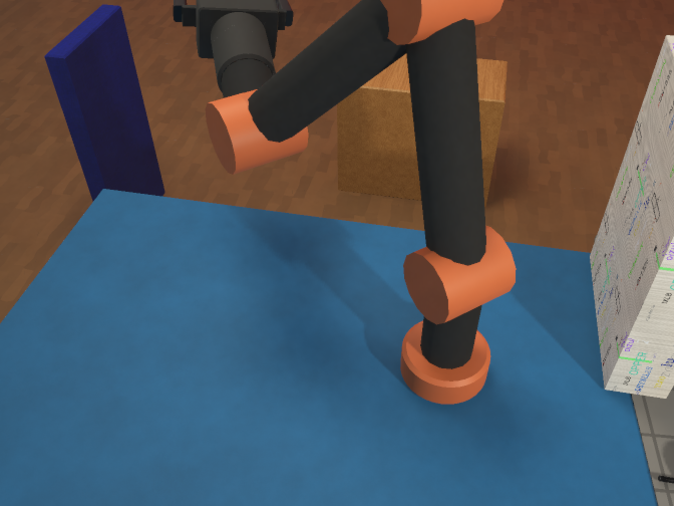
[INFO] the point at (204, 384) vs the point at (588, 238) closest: point at (204, 384)
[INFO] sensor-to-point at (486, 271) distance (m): 0.542
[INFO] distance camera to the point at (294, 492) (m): 0.572
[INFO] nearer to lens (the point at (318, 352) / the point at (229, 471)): point at (229, 471)
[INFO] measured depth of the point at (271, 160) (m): 0.600
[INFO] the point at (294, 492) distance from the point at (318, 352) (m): 0.151
